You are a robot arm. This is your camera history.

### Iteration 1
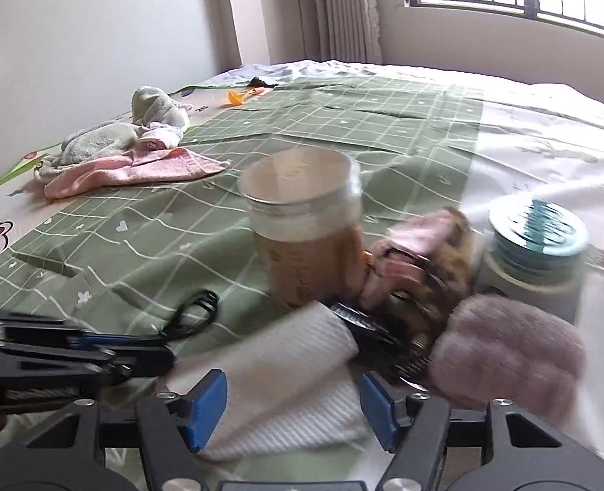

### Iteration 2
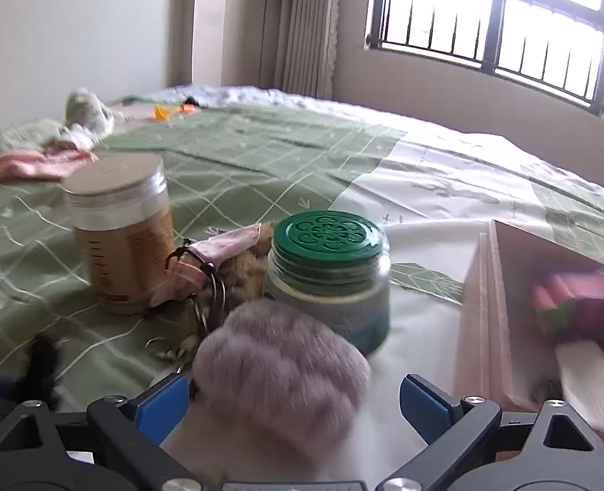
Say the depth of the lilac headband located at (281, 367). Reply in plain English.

Along the camera's viewing axis, the lilac headband located at (281, 367) is 15.3 centimetres out.

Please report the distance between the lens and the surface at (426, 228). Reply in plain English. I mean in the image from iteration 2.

The surface at (426, 228) appears at a camera distance of 39.7 centimetres.

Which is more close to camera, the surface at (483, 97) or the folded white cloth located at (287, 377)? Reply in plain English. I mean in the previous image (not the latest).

Checking the surface at (483, 97) against the folded white cloth located at (287, 377), the one with less depth is the folded white cloth located at (287, 377).

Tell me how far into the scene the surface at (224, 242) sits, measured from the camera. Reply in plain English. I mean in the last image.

The surface at (224, 242) is at a depth of 26.3 centimetres.

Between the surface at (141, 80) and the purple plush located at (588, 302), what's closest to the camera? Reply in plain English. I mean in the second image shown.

When the surface at (141, 80) and the purple plush located at (588, 302) are compared by distance to the camera, the closer is the purple plush located at (588, 302).

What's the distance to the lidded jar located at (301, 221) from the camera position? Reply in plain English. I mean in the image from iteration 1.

The lidded jar located at (301, 221) lies at roughly 21.2 centimetres from the camera.

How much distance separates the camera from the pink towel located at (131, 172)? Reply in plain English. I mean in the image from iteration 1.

The pink towel located at (131, 172) lies at roughly 52.0 centimetres from the camera.

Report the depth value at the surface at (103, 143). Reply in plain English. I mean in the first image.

The z-distance from the camera to the surface at (103, 143) is 61.2 centimetres.

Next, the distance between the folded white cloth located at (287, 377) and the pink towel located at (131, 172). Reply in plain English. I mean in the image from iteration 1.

In the real scene, the folded white cloth located at (287, 377) and the pink towel located at (131, 172) are separated by 45.3 centimetres, point to point.

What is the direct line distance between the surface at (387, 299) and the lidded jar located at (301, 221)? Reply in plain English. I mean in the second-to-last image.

Taking depth into account, the surface at (387, 299) and the lidded jar located at (301, 221) are 7.8 centimetres apart.

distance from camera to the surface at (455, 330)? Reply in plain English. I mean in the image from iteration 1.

The z-distance from the camera to the surface at (455, 330) is 18.5 centimetres.

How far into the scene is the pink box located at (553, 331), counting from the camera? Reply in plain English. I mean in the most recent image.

From where the picture was taken, the pink box located at (553, 331) is about 23.0 centimetres away.

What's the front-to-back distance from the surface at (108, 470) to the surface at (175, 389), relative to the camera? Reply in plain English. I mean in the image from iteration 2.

Behind the surface at (108, 470), at a greater camera distance, sits the surface at (175, 389), by 5.4 centimetres.

